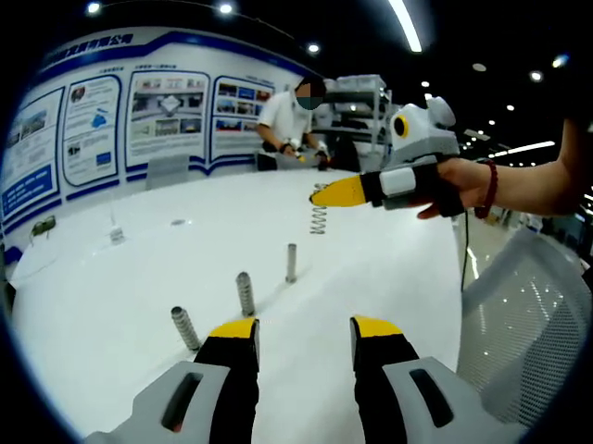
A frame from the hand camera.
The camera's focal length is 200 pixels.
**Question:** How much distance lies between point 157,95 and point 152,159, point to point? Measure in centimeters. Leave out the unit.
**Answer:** 74.1

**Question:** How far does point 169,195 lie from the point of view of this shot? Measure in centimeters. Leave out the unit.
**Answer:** 67.7

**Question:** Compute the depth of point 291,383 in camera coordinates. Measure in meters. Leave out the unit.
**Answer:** 0.134

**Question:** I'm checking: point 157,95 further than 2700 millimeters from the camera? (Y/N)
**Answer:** N.

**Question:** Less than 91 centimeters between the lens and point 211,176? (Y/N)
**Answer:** N.

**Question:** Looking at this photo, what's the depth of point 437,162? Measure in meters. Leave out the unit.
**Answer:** 0.160

